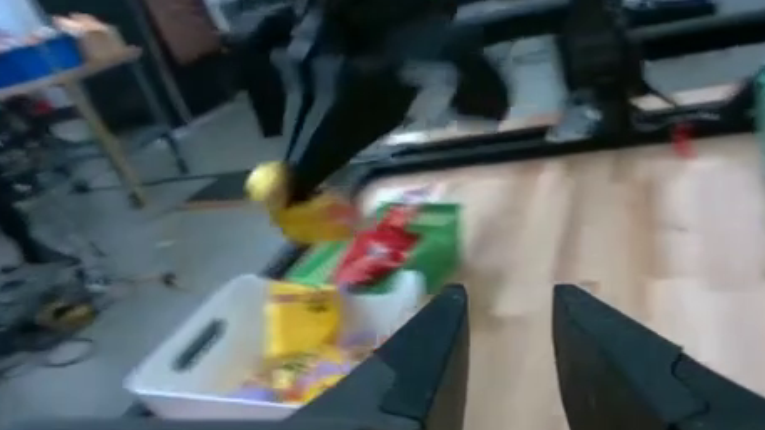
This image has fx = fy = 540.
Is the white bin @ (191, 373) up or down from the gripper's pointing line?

down

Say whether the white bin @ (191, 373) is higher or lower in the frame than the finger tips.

lower

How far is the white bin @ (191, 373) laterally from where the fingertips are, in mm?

230 left

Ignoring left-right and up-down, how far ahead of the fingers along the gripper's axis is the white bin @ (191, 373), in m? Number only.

0.268

